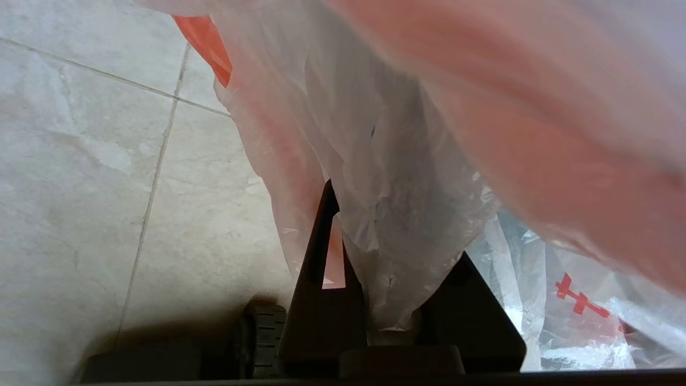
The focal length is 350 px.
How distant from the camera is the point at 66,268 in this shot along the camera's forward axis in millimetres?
455

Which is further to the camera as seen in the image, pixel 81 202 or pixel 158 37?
pixel 81 202

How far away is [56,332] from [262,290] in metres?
0.32

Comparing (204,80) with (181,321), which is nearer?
(204,80)

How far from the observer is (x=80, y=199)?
0.39 metres

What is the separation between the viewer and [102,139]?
1.129ft

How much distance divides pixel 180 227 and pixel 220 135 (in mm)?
151

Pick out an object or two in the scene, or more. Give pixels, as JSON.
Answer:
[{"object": "bag", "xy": [402, 214]}]

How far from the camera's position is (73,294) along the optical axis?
19.28 inches

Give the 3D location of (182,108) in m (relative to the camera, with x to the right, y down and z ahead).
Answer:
(-0.154, -0.088, 0.334)

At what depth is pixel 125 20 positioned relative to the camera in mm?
277

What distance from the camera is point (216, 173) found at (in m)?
0.39

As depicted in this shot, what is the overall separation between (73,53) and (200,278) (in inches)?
12.99

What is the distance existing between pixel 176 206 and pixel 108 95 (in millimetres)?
145

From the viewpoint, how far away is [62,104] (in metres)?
0.32

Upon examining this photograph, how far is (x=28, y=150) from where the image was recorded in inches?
13.41

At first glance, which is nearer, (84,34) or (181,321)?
(84,34)

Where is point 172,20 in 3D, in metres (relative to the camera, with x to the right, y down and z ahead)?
(-0.141, -0.149, 0.288)
